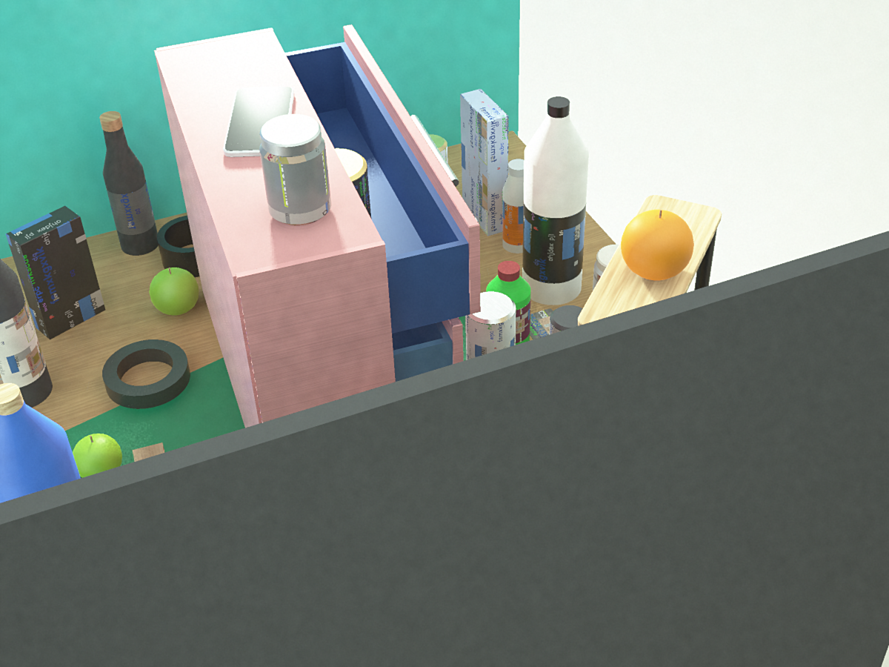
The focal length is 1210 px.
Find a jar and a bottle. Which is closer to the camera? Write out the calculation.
Jar: at (295, 170), depth ≈ 120.8 cm
Bottle: at (555, 207), depth ≈ 166.2 cm
Compare the depths: 120.8 < 166.2
Answer: jar
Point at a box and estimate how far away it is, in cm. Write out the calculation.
Pixel: (484, 158)
Opposite edges: (484, 92), (487, 235)
Size in pixels = √((487 - 484)² + (235 - 92)²) = 143 px
Actual size ≈ 22.2 cm
Distance from the camera = focal length × actual size / size in pixels = 1210 × 22.2 / 143 = 187.8 cm
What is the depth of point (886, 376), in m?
1.141
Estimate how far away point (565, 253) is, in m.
1.716
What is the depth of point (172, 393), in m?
1.636
